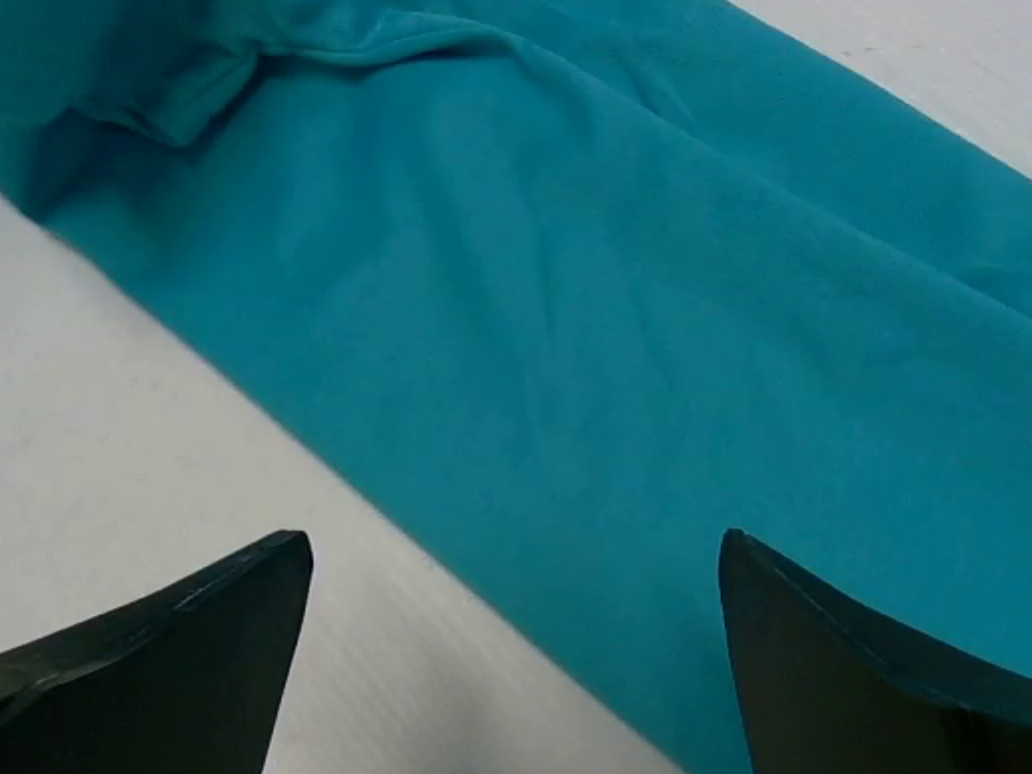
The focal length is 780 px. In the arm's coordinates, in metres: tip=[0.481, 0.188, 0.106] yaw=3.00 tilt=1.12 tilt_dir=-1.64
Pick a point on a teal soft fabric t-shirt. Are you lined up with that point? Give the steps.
Teal soft fabric t-shirt: pixel (591, 270)
Spot straight below the gripper: (562, 586)
Gap right in the image ~ 0.009 m
Gap up in the image ~ 0.098 m
Image right, in the arm's axes = (cos(yaw), sin(yaw)) = (cos(3.00), sin(3.00)) = (-0.990, 0.141)
Image up, in the arm's axes = (-sin(yaw), cos(yaw)) = (-0.141, -0.990)
Move = gap right * image right + gap up * image up = 0.009 * (-0.990, 0.141) + 0.098 * (-0.141, -0.990) = (-0.023, -0.096) m
New position = tip + move = (0.481, 0.188) + (-0.023, -0.096) = (0.458, 0.092) m
Distance to move = sqrt((-0.023)**2 + (-0.096)**2) = 0.099 m
Lined up (within 0.02 m)? 0.099 >= 0.02, so no
